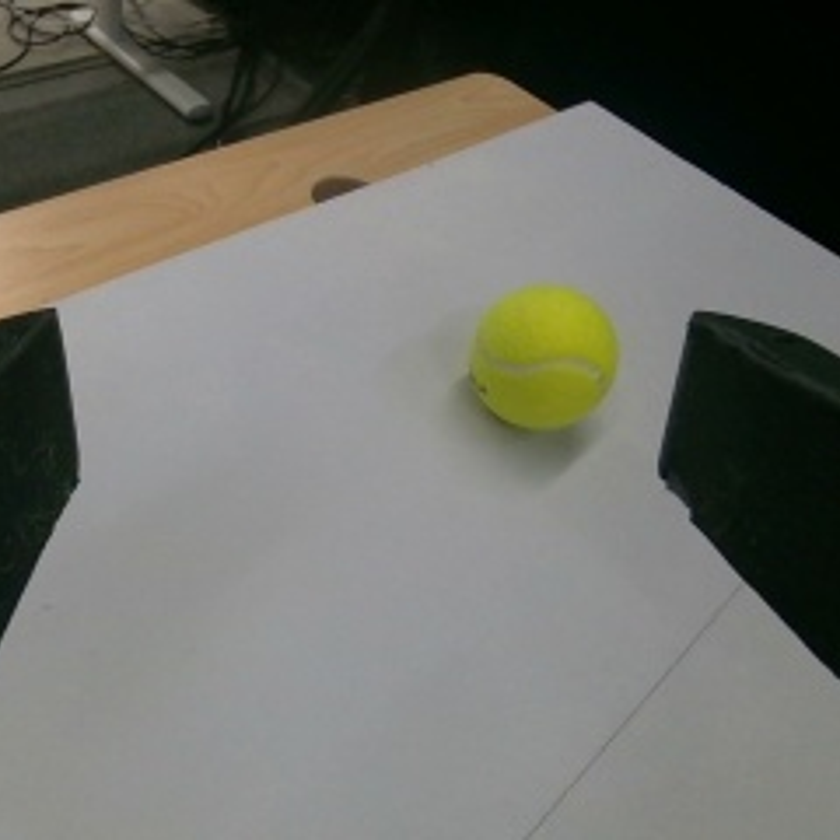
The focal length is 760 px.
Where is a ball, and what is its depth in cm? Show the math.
Position in the image: (544, 358)
Edges: (470, 358), (617, 358)
Size in the image = 617 - 470 = 147 px
Actual size: about 6.3 cm
Depth = focal length * actual size / size in the image = 760 * 6.3 / 147 = 32.6 cm
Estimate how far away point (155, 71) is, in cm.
188.4
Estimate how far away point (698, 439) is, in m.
0.096
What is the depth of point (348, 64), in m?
1.560
